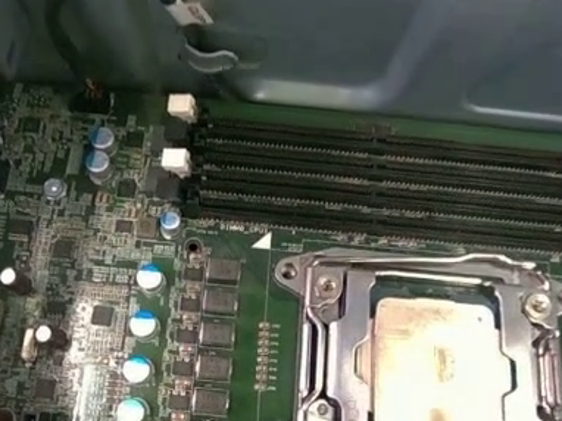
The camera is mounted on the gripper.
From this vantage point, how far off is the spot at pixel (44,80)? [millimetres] Approximately 208 mm.
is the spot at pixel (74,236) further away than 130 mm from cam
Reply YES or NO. YES
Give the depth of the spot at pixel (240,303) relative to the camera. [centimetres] 19 cm or so.
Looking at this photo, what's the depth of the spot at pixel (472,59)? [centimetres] Roughly 19 cm.
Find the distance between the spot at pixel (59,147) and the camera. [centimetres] 20 cm or so.
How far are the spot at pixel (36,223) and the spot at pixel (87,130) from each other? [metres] Somewhere around 0.04 m.
